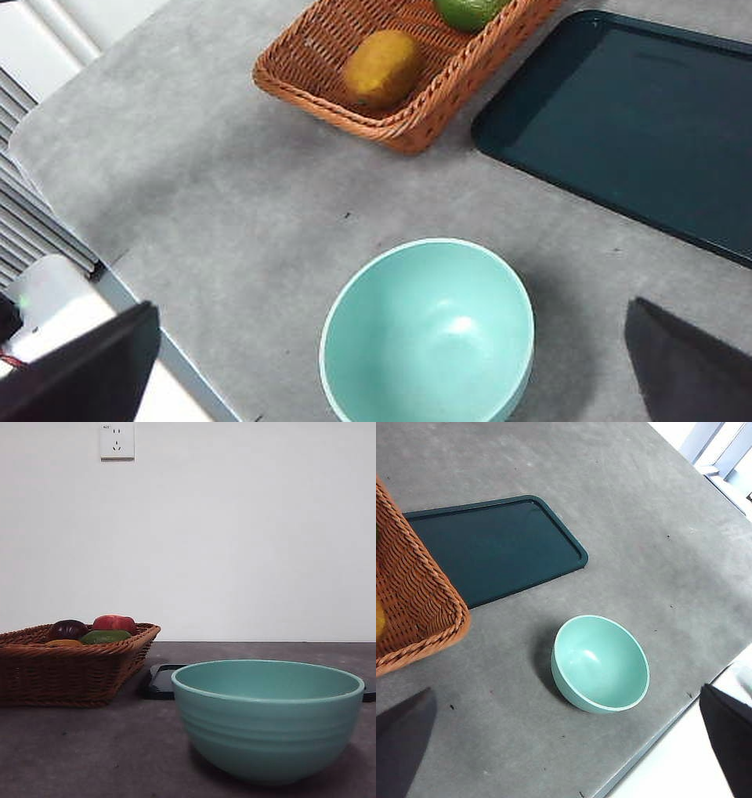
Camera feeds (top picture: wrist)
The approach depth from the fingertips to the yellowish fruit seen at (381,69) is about 39.4 centimeters.
